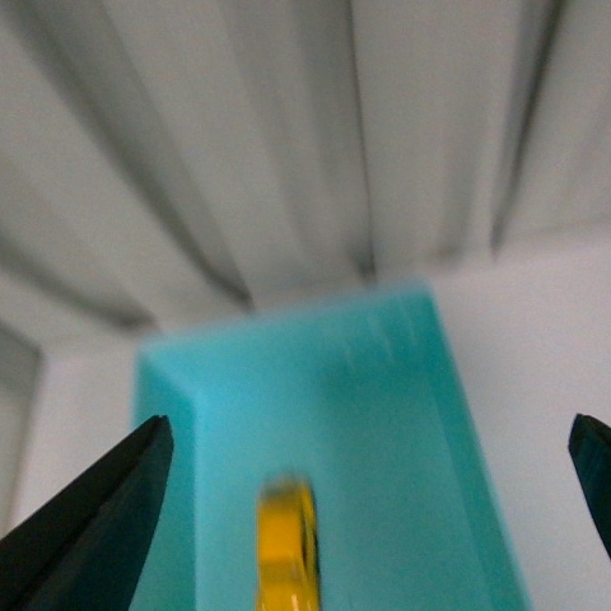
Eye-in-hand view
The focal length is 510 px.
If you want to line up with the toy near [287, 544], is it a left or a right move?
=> Hmm, left.
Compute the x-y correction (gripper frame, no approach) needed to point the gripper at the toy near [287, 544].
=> You'd move 1.2 in left and 10.0 in down.
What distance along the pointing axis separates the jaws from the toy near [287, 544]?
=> Something like 6.0 in.
